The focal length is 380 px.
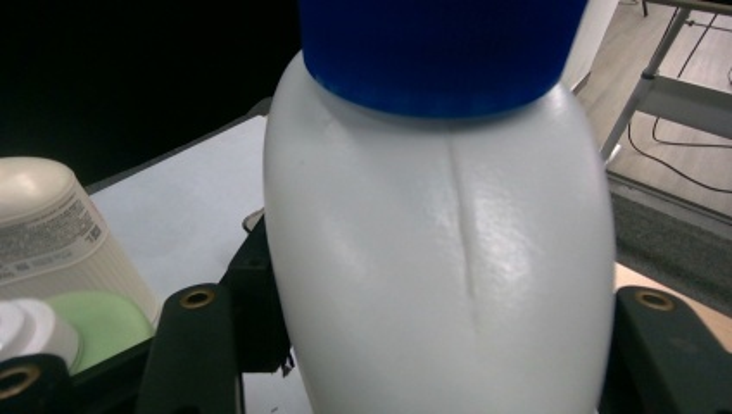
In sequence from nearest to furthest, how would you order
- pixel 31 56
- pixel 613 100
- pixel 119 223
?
pixel 119 223 < pixel 31 56 < pixel 613 100

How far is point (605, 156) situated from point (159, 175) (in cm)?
161.4

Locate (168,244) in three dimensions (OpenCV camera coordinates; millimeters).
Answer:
(-225, 43, 428)

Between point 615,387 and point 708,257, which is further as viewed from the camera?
point 708,257

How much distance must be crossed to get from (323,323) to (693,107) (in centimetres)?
172.7

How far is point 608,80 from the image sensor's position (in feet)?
6.86

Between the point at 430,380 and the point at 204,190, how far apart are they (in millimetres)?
494

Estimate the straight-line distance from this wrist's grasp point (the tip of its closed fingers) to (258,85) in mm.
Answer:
1777

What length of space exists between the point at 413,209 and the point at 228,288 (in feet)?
0.13

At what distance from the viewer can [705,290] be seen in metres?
1.12

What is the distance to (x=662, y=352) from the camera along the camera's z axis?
0.06m

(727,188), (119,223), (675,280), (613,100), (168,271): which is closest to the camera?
(168,271)

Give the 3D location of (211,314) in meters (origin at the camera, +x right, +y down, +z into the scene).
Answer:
(-0.028, 0.020, 0.068)

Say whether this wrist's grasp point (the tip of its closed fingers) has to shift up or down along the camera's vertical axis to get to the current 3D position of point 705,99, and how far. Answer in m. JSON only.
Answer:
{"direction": "up", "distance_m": 0.372}

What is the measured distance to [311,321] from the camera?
6.5 centimetres

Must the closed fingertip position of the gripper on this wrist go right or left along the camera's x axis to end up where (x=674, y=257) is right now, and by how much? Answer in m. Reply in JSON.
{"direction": "right", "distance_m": 0.993}

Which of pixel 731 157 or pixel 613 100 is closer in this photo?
pixel 731 157

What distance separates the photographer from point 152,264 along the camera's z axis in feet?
1.33

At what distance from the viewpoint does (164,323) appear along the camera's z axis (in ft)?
0.21

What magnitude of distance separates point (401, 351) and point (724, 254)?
5.414 ft

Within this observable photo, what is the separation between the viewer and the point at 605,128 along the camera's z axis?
174.2cm

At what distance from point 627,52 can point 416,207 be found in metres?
2.99

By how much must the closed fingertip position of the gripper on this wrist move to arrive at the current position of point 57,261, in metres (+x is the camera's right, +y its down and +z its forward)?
(-0.221, 0.031, 0.145)

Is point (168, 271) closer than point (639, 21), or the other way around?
point (168, 271)

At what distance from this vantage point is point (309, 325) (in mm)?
65

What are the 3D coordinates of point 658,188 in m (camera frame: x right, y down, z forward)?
(1.136, -0.069, 1.441)

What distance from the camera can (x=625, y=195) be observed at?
1416 mm
